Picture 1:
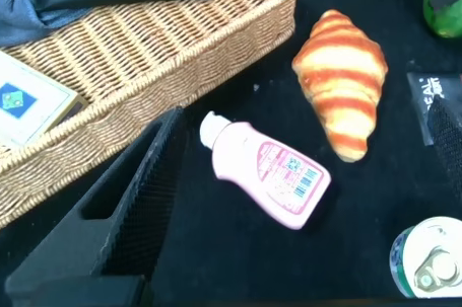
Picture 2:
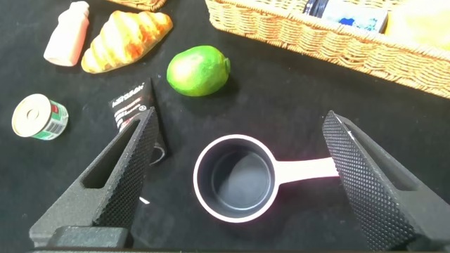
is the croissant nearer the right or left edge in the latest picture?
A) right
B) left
B
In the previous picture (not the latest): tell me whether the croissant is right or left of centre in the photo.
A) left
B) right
B
